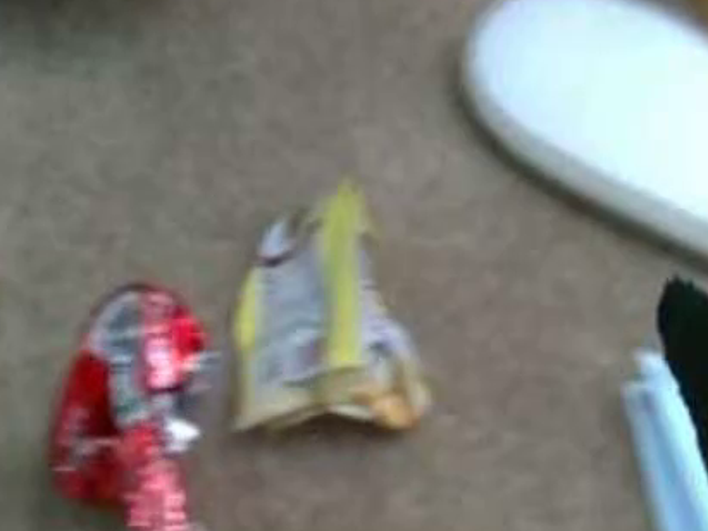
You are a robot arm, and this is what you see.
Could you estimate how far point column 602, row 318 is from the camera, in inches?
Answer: 15.3 in
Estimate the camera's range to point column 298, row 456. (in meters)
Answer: 0.299 m
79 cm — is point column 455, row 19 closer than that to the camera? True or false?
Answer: true
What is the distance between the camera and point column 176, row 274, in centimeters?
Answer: 33.5 cm
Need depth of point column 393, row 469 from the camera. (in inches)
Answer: 12.1 in
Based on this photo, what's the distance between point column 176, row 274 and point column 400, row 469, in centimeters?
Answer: 10.7 cm
